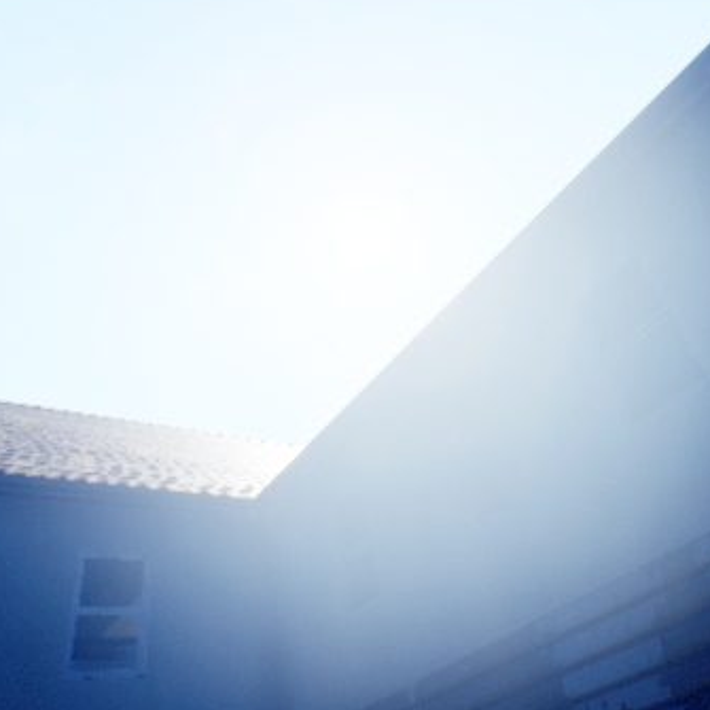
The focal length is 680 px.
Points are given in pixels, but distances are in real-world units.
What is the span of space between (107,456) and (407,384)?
20.2 feet

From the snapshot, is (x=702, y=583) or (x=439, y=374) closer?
(x=702, y=583)

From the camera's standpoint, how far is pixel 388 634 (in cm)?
850

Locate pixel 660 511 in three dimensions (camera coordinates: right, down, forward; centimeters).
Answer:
(256, 128, 569)

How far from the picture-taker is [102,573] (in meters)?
12.7

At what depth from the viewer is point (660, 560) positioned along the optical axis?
563 cm

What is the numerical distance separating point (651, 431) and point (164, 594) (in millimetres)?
7443

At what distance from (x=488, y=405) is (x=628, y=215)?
2611mm

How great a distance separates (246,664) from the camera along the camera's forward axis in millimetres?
10462

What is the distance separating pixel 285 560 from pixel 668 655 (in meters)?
6.69

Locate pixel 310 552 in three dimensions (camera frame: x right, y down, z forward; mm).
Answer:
(-609, 2831, 10475)

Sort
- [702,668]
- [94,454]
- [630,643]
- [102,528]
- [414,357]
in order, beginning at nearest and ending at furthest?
1. [702,668]
2. [630,643]
3. [414,357]
4. [102,528]
5. [94,454]

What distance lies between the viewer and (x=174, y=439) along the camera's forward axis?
16052mm

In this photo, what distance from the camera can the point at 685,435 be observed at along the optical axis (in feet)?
18.4

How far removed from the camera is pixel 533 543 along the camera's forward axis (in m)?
6.82

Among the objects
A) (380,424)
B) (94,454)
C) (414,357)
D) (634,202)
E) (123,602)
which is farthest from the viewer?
(123,602)

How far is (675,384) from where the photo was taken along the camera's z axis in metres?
14.6

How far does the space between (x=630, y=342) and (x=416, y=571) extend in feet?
12.4

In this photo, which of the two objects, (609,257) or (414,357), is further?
(414,357)

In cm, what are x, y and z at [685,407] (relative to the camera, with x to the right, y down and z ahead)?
(280, 43, 563)

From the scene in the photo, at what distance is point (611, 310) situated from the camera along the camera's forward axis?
1434 cm

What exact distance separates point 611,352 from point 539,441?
47.8 inches
